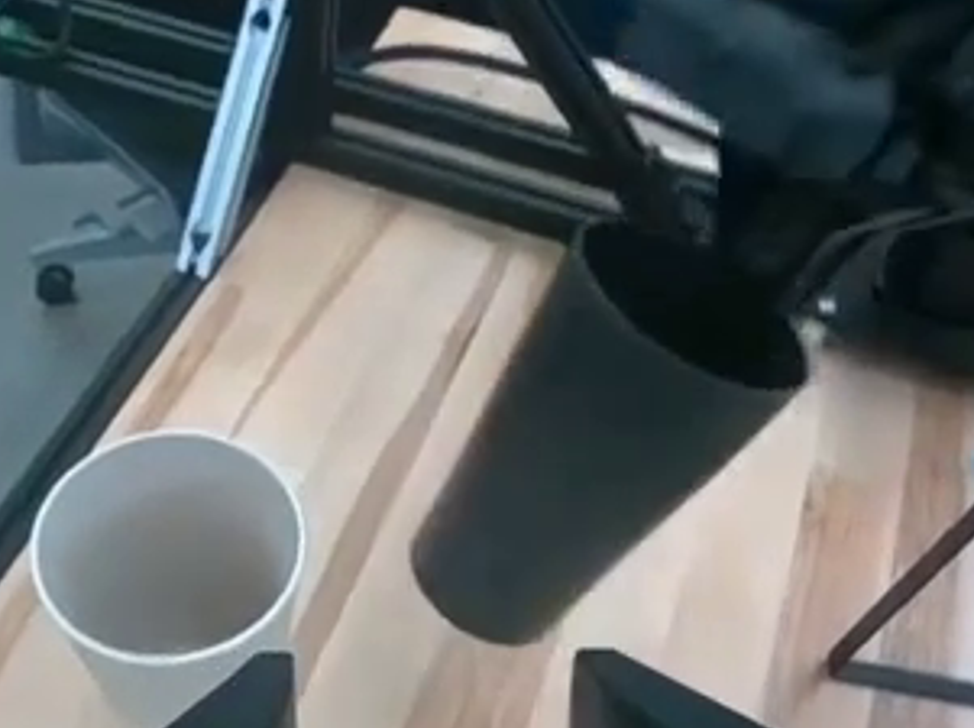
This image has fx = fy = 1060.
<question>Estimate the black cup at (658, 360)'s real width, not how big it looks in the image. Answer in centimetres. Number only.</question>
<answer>6.1</answer>
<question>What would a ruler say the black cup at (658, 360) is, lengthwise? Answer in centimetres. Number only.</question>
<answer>14.4</answer>
